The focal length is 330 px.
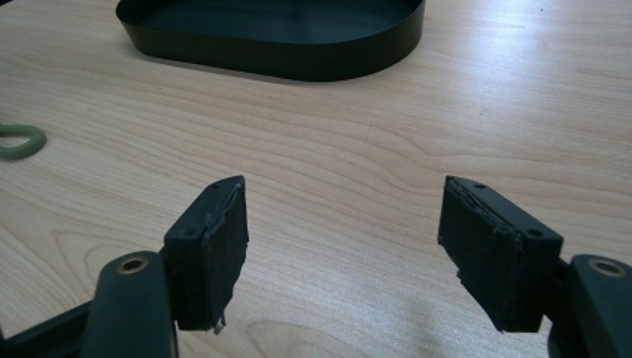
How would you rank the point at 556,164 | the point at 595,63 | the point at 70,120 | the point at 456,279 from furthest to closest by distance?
the point at 70,120 > the point at 595,63 > the point at 556,164 > the point at 456,279

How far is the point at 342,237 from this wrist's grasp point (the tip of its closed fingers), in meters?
0.048

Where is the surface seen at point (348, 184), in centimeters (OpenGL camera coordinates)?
(1.8, -0.3, -17.6)

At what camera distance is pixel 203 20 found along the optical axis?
0.332 m

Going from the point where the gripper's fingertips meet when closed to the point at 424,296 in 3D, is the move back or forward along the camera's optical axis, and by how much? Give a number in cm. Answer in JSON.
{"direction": "forward", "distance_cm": 2.1}

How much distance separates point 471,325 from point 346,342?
1.92 inches

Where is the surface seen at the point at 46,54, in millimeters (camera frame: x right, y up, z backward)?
(-276, 128, -330)

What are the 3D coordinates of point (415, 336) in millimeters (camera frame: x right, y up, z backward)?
(39, -61, -125)

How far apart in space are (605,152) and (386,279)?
0.136 metres

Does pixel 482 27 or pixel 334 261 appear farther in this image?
pixel 482 27

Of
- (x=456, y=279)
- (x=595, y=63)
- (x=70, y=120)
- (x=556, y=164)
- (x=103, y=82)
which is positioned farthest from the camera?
(x=103, y=82)

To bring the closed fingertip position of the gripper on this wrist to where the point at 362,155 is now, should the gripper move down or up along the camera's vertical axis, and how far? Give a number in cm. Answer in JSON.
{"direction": "up", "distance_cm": 2.0}

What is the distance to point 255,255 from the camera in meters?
0.155

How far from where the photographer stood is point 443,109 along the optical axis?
20.3cm

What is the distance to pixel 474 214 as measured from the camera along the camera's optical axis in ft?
0.266

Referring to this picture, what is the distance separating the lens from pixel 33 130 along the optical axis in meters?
0.238

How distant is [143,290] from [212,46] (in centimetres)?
23.8

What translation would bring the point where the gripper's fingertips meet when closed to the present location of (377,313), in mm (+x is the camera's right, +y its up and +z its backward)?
(17, -48, -19)

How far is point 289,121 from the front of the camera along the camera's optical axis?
215 millimetres

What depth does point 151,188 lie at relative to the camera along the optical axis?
0.628 ft

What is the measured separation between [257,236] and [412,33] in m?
0.185

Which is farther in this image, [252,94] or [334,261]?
[252,94]

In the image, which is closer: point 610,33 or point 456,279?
point 456,279

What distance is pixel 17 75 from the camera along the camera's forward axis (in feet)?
1.009

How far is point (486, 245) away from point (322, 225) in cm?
9.2

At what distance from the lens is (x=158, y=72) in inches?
10.96

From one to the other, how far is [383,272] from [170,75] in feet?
0.780
